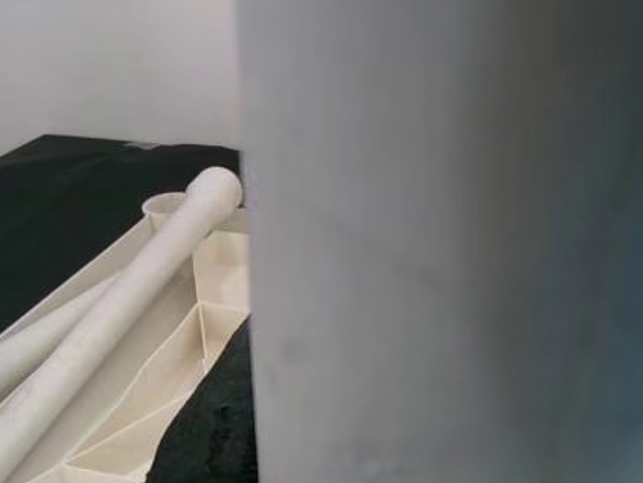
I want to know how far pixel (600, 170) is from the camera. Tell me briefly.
It's about 4.6 cm away.

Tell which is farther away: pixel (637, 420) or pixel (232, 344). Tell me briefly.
Looks like pixel (232, 344).

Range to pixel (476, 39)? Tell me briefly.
I'd estimate 4.6 cm.

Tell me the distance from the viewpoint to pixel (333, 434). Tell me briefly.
Its depth is about 6.4 cm.

